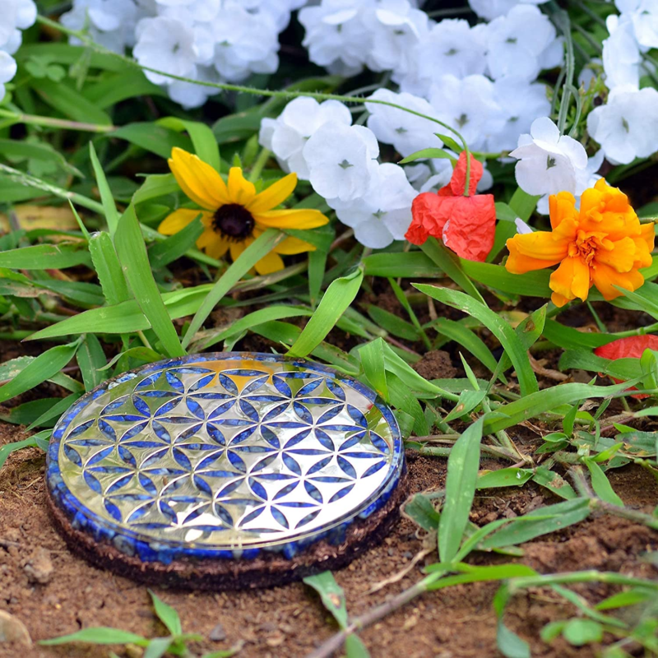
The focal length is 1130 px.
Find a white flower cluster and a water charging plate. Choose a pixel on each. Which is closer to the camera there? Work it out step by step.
White flower cluster: pixel (342, 169), depth ≈ 36.5 cm
Water charging plate: pixel (224, 471), depth ≈ 30.9 cm
Comparison: 30.9 < 36.5
Closer to the camera: water charging plate
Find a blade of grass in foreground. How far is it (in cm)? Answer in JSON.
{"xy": [144, 280], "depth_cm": 35.2}
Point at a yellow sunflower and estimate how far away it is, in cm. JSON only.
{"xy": [237, 210], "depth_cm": 38.3}
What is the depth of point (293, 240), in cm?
39.4
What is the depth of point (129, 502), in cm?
30.1
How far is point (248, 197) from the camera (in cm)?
37.6
